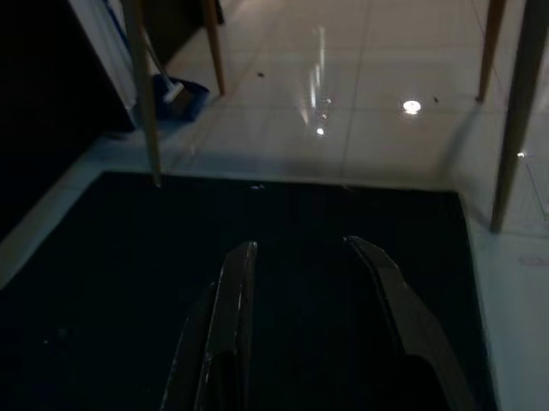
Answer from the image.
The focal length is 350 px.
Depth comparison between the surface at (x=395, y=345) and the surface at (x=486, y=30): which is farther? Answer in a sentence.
Measured from the camera, the farther of the surface at (x=395, y=345) and the surface at (x=486, y=30) is the surface at (x=486, y=30).
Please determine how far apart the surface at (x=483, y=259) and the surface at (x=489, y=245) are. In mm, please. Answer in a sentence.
The segment joining the surface at (x=483, y=259) and the surface at (x=489, y=245) has a length of 51 mm.
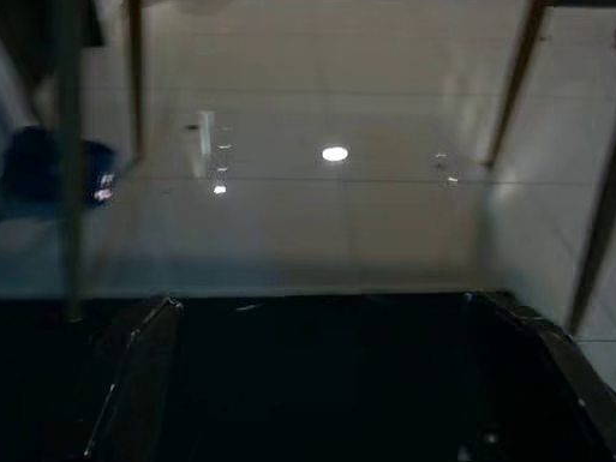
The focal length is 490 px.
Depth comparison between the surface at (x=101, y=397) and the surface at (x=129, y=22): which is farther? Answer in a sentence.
Measured from the camera, the farther of the surface at (x=101, y=397) and the surface at (x=129, y=22) is the surface at (x=129, y=22).
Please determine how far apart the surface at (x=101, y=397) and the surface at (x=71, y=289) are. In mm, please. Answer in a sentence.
The segment joining the surface at (x=101, y=397) and the surface at (x=71, y=289) has a length of 1024 mm.
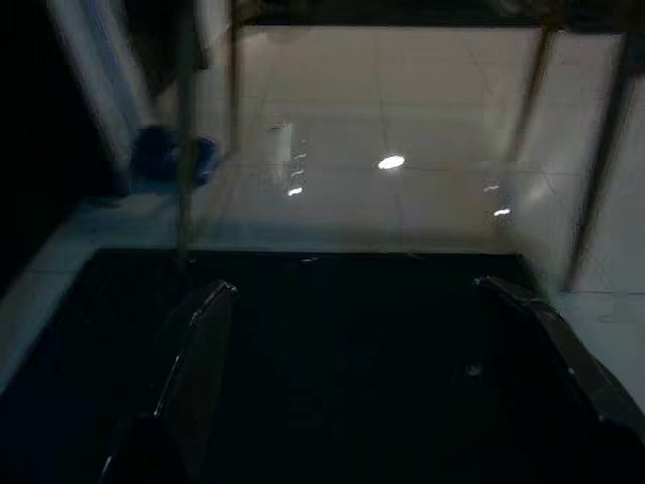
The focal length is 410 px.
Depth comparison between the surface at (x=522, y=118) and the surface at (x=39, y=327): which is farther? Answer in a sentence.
Measured from the camera, the farther of the surface at (x=522, y=118) and the surface at (x=39, y=327) is the surface at (x=522, y=118).
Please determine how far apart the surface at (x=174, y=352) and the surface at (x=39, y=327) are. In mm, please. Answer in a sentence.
The segment joining the surface at (x=174, y=352) and the surface at (x=39, y=327) has a length of 1197 mm.
